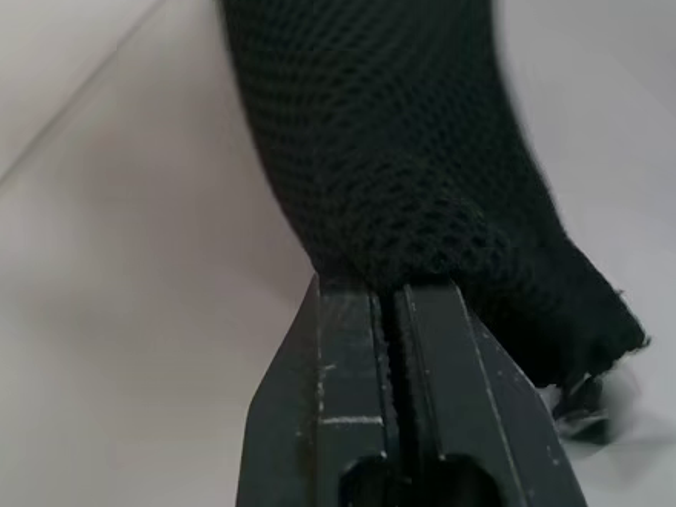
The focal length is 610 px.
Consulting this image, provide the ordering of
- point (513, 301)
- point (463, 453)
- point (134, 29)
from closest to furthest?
1. point (463, 453)
2. point (513, 301)
3. point (134, 29)

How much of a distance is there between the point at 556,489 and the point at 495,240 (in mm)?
39

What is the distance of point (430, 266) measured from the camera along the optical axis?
0.265 feet

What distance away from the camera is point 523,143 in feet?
0.500

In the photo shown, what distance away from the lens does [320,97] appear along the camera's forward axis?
0.112m

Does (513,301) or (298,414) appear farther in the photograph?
(513,301)

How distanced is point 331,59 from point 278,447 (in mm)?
82

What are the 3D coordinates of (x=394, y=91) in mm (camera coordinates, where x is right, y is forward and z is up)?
(11, 121, 32)

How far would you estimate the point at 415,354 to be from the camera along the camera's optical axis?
0.069 meters

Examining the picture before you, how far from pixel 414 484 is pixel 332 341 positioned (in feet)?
0.056

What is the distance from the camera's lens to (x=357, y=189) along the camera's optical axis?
3.58 inches

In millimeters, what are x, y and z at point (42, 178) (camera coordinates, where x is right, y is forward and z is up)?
(-88, 177, 22)

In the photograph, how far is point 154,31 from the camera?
191mm

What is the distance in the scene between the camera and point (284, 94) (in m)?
0.117

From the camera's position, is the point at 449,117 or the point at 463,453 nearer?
the point at 463,453

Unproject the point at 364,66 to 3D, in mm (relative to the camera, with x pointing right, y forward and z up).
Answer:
(5, 120, 37)

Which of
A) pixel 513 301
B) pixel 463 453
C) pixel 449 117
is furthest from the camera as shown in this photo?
pixel 449 117

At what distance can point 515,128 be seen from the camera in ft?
0.503

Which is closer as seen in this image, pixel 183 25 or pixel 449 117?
pixel 449 117

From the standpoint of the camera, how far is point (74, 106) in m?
0.183

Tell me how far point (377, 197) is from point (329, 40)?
4.9 cm
